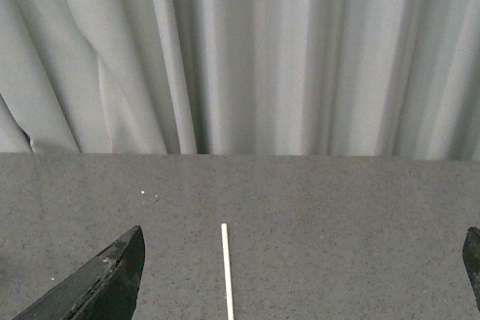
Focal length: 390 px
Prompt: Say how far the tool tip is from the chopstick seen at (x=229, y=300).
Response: 350 millimeters.

